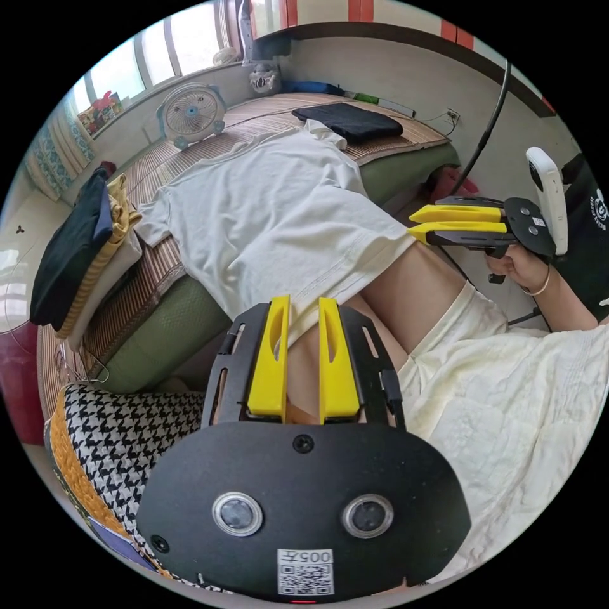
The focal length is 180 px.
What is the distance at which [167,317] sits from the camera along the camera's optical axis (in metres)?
0.338

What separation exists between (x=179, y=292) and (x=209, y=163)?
507mm

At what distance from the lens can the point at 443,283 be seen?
25.0 centimetres

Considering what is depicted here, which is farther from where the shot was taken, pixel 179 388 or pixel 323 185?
pixel 179 388

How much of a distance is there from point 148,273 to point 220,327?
247 millimetres

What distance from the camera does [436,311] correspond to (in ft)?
0.814

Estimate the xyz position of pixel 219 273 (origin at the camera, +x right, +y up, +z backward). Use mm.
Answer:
(-179, 71, -342)

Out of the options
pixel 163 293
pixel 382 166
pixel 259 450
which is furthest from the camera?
pixel 382 166

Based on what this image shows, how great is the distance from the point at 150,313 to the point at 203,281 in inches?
6.61

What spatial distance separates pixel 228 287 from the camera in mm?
340

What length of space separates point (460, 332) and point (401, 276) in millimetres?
136

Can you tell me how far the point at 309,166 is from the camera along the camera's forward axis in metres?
0.438

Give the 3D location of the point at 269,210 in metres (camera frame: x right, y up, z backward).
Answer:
(-0.090, 0.235, -0.392)

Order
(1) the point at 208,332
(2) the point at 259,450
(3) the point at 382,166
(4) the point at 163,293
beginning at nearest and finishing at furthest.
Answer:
(2) the point at 259,450
(4) the point at 163,293
(1) the point at 208,332
(3) the point at 382,166

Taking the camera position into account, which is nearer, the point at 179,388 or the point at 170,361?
the point at 170,361

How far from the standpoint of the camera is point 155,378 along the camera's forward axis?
1.199 ft

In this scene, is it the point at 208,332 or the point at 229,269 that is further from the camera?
the point at 208,332

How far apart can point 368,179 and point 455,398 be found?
23.87 inches

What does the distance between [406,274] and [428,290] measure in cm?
4.6

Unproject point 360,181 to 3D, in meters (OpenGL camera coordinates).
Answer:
(0.162, 0.381, -0.447)

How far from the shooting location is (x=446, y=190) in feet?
2.985

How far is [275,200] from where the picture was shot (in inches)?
15.77

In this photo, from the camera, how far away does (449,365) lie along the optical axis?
17.9cm
